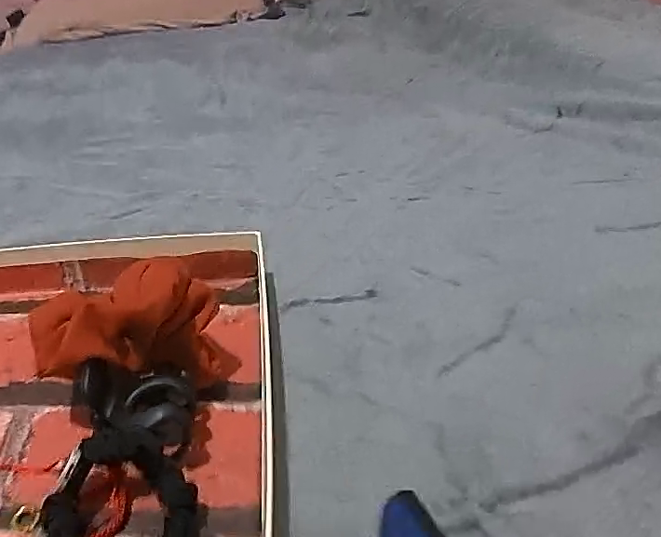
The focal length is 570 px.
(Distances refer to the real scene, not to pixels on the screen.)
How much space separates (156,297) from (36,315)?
6.5cm

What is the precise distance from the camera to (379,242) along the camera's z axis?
0.407 m

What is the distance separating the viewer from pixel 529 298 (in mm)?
354

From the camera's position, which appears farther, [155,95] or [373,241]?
[155,95]

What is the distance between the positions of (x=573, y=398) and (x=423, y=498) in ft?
0.347

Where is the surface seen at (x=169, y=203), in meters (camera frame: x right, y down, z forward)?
(-0.125, -0.053, 0.444)

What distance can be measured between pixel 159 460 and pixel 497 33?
0.851m

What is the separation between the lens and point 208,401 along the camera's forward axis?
0.264 metres

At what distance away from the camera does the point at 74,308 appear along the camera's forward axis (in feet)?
0.774

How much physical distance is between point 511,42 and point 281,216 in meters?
0.580

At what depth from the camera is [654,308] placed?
336mm

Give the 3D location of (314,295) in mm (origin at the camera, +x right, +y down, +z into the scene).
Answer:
(-10, 16, 348)

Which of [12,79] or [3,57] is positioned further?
[3,57]

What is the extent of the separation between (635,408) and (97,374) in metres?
0.266

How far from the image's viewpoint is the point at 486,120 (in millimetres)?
650

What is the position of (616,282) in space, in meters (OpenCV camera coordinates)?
(0.200, 0.003, 0.364)

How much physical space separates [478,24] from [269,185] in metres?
0.638

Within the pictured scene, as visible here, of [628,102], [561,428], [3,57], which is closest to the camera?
[561,428]

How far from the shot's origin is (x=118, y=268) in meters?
0.339

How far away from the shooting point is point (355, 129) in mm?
605

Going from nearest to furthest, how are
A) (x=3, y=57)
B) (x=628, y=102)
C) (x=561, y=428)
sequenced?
(x=561, y=428) < (x=628, y=102) < (x=3, y=57)

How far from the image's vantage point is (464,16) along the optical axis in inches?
38.14

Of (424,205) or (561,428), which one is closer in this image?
(561,428)
